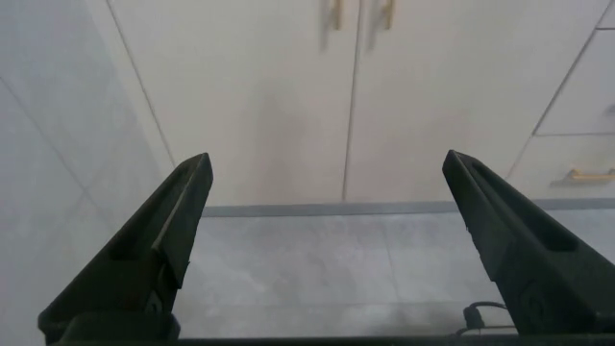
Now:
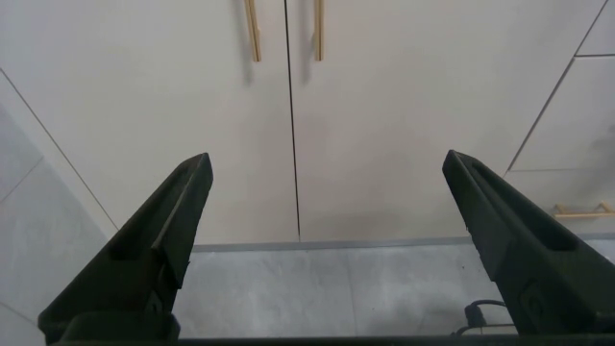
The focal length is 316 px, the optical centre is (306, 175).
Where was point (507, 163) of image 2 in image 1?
[531, 129]
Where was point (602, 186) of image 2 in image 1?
[614, 152]
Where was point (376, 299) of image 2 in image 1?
[410, 255]
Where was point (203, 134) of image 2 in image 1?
[279, 95]
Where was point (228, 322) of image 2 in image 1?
[279, 273]
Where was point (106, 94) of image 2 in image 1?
[204, 58]
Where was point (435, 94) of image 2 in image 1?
[477, 62]
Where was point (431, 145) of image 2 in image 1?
[469, 109]
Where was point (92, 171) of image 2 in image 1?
[176, 129]
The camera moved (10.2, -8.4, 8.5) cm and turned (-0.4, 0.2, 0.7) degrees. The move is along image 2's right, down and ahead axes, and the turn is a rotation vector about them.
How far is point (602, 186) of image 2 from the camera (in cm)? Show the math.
Same point in image 1: (614, 152)
Lens distortion: small
Corrected for the turn = (614, 152) rotated by (0.4, -0.2, -0.7) degrees = (612, 146)
Parallax in y = 146 − 186 = -40 px
Pixels from centre = 146 − 175 = -29 px
Depth = (focal length × move down − pixels from centre × move ahead) / parallax = (316 × (-8.4) − (-29) × 8.5) / (-40) = (-2654.4 − (-246.5)) / (-40) = -2407.9 / (-40) = 60.2 cm
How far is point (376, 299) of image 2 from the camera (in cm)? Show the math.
Same point in image 1: (410, 255)
Lens distortion: small
Corrected for the turn = (410, 255) rotated by (0.4, -0.2, -0.7) degrees = (410, 251)
Parallax in y = 251 − 299 = -48 px
Pixels from centre = 251 − 175 = 76 px
Depth = (focal length × move down − pixels from centre × move ahead) / parallax = (316 × (-8.4) − 76 × 8.5) / (-48) = (-2654.4 − 646) / (-48) = -3300.4 / (-48) = 68.8 cm
